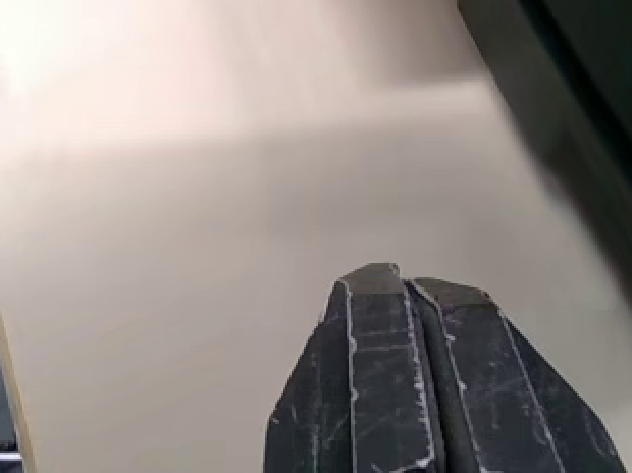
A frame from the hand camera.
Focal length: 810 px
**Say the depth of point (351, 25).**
Looking through the camera, point (351, 25) is about 0.163 m away.

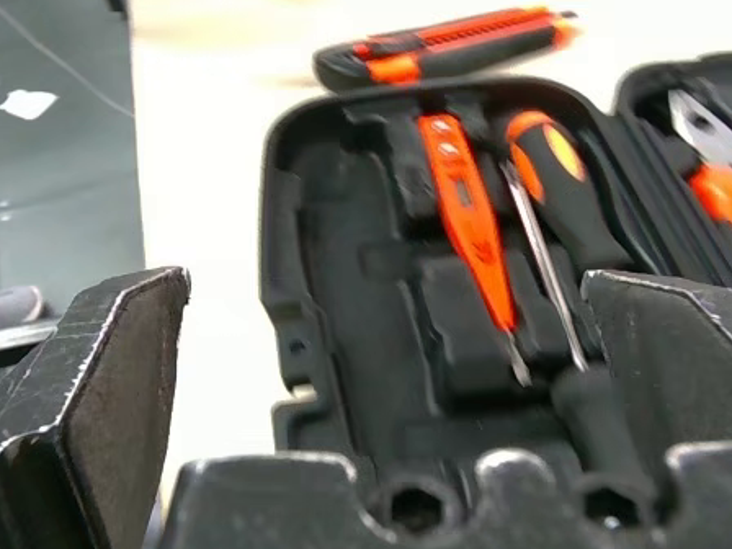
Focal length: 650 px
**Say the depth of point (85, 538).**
Looking through the camera, point (85, 538) is about 0.062 m away.

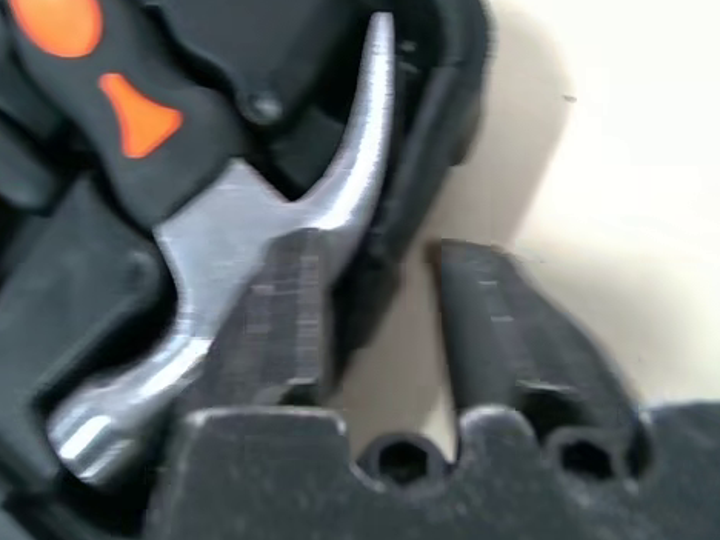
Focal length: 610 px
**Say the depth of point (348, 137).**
Looking through the camera, point (348, 137) is about 0.107 m away.

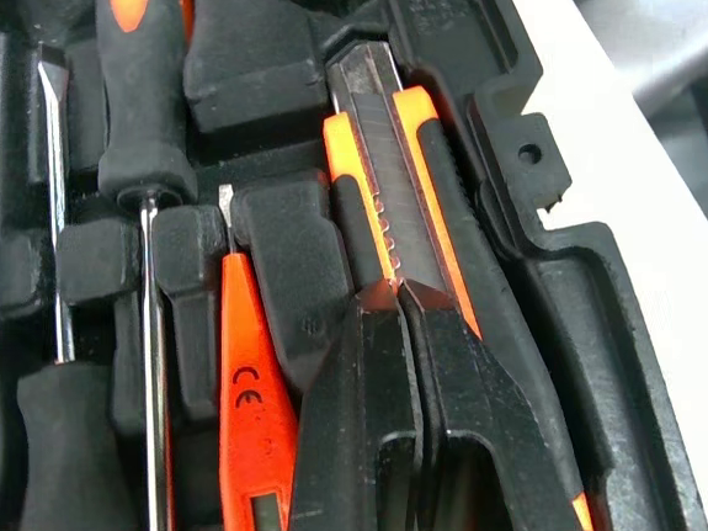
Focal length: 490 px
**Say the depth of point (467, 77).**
Looking through the camera, point (467, 77) is about 0.113 m away.

